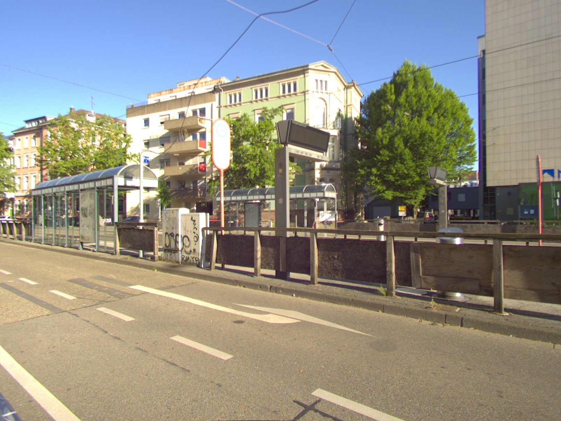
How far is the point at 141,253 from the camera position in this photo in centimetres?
1208

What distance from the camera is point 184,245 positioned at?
890cm

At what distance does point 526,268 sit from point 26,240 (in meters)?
21.7

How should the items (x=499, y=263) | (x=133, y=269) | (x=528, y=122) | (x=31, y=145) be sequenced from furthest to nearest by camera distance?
(x=31, y=145) > (x=528, y=122) > (x=133, y=269) > (x=499, y=263)

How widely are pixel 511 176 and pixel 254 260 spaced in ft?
113

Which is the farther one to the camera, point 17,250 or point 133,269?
point 17,250

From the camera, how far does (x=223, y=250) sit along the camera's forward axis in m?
8.16

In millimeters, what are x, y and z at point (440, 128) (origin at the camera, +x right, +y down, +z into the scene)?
(13263, -6668, 30077)

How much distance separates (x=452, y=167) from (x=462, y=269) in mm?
28836

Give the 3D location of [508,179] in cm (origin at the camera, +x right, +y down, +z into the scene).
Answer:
(2122, -284, 3410)

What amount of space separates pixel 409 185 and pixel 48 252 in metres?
26.3

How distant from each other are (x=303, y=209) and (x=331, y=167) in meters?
4.90

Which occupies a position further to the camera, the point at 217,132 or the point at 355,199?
the point at 355,199

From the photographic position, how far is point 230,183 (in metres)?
36.4

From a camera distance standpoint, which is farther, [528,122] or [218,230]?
[528,122]

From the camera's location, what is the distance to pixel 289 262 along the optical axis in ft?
22.8

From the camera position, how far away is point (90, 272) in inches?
341

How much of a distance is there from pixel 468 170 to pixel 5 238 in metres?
37.4

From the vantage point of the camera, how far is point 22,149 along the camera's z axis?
57.0 m

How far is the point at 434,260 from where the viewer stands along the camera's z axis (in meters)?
5.29

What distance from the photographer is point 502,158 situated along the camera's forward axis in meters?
34.4

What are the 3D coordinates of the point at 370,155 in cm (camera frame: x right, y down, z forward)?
(828, -489, 3297)

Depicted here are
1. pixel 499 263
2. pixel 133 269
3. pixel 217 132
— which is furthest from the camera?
pixel 133 269
